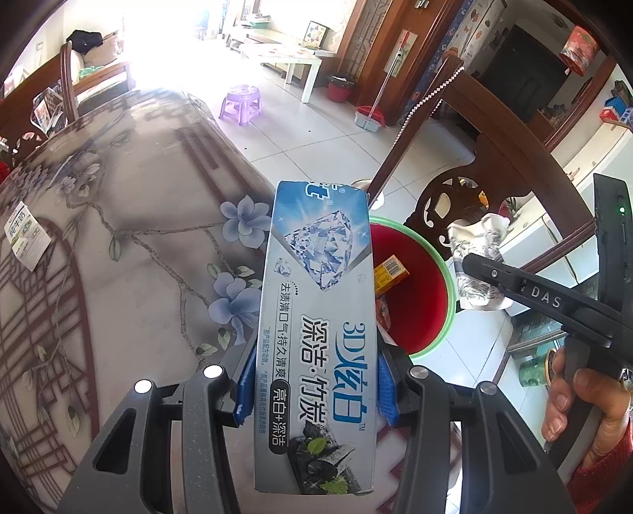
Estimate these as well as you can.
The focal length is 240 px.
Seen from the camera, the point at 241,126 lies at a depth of 142 cm.
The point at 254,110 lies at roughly 145 cm from the camera.
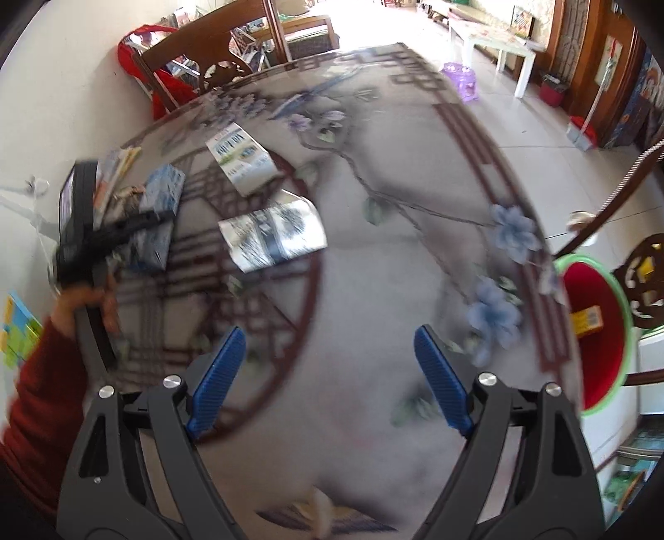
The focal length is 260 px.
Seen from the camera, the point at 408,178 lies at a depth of 25 cm.
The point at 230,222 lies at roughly 21 cm from the camera.
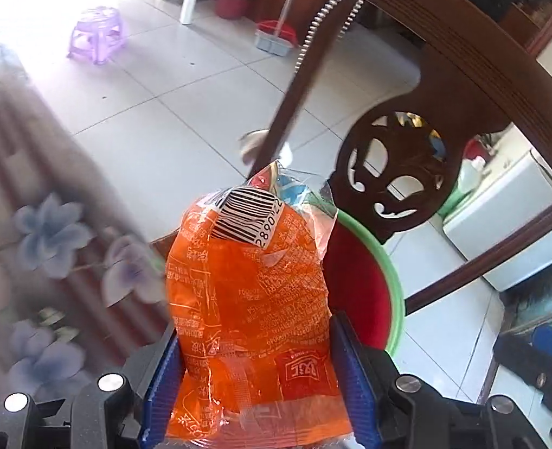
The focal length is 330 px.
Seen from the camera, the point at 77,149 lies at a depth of 24 cm.
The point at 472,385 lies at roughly 109 cm from the camera.
